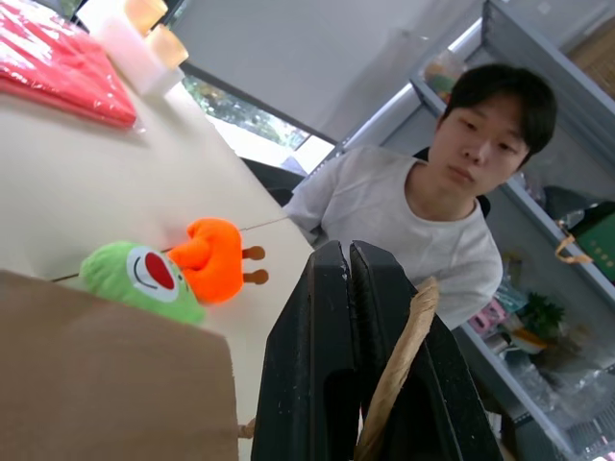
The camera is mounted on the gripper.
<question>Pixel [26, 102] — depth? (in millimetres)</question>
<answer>369 mm</answer>
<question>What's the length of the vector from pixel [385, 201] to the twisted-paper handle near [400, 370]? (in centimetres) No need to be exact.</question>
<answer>77 cm</answer>
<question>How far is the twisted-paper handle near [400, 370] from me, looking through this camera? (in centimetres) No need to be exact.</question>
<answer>6 cm</answer>
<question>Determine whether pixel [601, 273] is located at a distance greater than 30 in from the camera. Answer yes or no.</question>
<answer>yes</answer>
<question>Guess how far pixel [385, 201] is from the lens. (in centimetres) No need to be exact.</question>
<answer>81 cm</answer>
